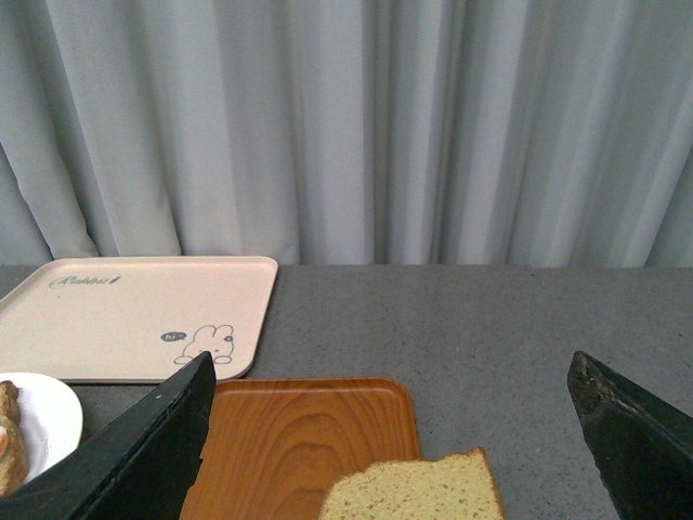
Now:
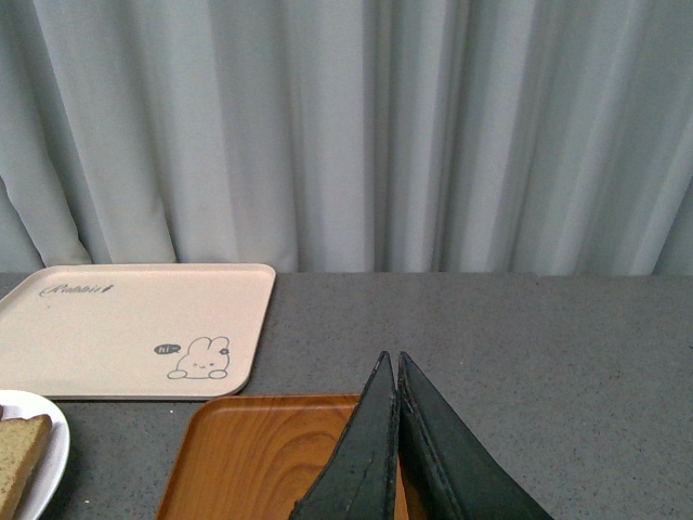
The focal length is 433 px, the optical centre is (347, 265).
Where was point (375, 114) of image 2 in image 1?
[374, 110]
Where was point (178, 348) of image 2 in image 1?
[183, 335]
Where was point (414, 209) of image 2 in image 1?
[412, 203]
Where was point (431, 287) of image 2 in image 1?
[429, 279]
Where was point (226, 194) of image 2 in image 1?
[230, 188]
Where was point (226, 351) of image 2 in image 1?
[231, 338]
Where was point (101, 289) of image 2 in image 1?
[108, 281]
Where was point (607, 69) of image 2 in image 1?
[599, 66]
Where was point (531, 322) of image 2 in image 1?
[525, 311]
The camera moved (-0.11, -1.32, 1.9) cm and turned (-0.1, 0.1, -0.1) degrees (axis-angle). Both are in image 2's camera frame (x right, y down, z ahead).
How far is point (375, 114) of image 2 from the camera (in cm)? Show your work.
In image 1: (374, 110)
Lens distortion: small
Without the rotation = (374, 110) rotated by (0.1, -0.1, 0.1) degrees = (374, 109)
Parallax in y = 109 - 114 = -5 px, too small to triangulate
Estimated depth ≈ 57.6 cm
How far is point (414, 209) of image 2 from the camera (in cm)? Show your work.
In image 1: (412, 203)
Lens distortion: small
Without the rotation = (412, 203) rotated by (0.1, -0.1, 0.1) degrees = (411, 202)
Parallax in y = 202 - 209 = -7 px, too small to triangulate
Estimated depth ≈ 64.6 cm
